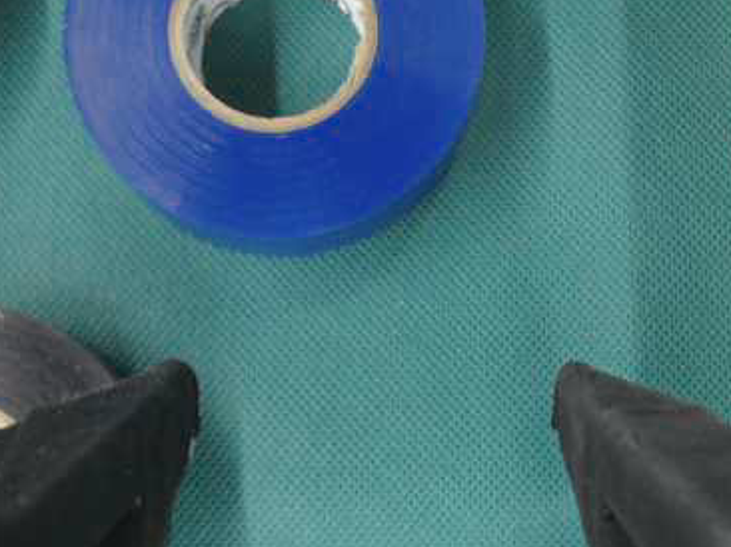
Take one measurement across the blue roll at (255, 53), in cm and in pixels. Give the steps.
Actual span ~ 7.4 cm
Edges: (66, 53), (484, 53)
Apparent span = 484 - 66 = 418 px
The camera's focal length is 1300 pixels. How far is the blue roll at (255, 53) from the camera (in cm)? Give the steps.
Distance = focal length * actual span / apparent span = 1300 * 7.4 / 418 = 23.0 cm
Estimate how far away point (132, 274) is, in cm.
24.3
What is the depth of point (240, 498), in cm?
23.7
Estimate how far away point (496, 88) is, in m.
0.25
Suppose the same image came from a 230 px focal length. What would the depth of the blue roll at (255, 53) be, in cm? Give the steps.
Distance = focal length * actual span / apparent span = 230 * 7.4 / 418 = 4.1 cm
